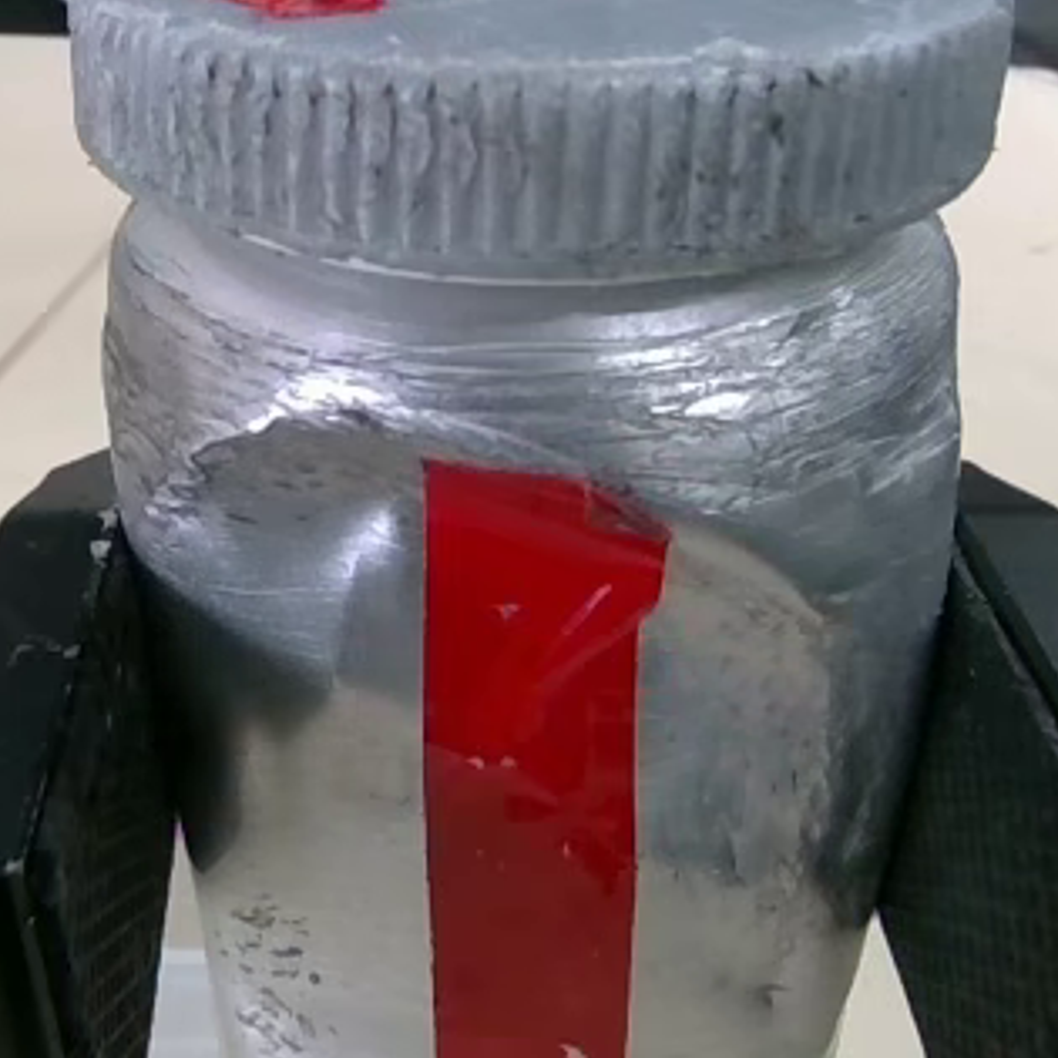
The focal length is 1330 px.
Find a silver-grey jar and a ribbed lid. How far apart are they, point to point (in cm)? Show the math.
Silver-grey jar: at (539, 283), depth: about 5.8 cm
Ribbed lid: at (596, 82), depth: about 5.4 cm
Offset in the image plane: about 0.8 cm
Depth offset = 5.8 - 5.4 = 0.4 cm
Total distance = sqrt(offset in the image plane^2 + depth offset^2) = sqrt(0.8^2 + 0.4^2) = 0.9 cm
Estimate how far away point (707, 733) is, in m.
0.066
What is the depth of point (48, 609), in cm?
7.2
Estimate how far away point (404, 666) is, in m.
0.066
